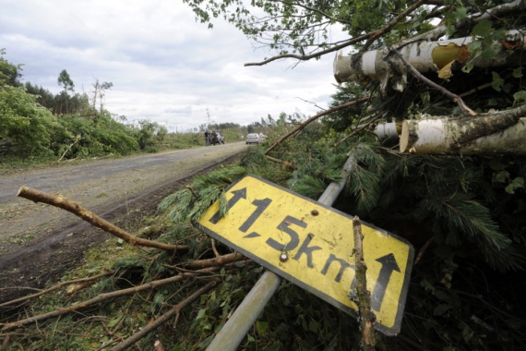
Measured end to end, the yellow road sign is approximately 680 mm.
